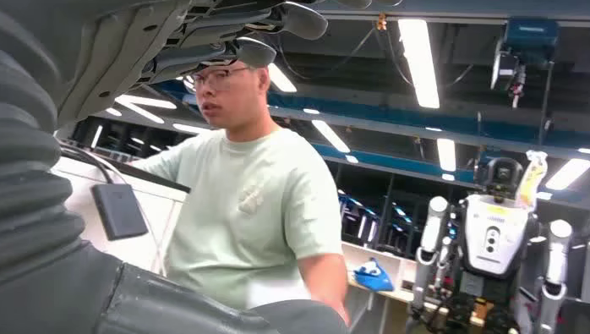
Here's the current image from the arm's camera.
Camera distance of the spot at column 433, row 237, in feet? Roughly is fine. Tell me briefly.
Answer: Somewhere near 6 feet.
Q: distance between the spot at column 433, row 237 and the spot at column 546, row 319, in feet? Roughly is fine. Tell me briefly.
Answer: Roughly 2 feet.
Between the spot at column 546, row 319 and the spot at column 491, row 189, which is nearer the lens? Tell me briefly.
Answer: Going with the spot at column 546, row 319.
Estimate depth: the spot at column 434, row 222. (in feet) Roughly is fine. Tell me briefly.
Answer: The spot at column 434, row 222 sits about 6 feet away.
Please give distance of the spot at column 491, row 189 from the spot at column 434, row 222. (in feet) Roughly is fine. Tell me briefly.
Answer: It comes to 1 foot.
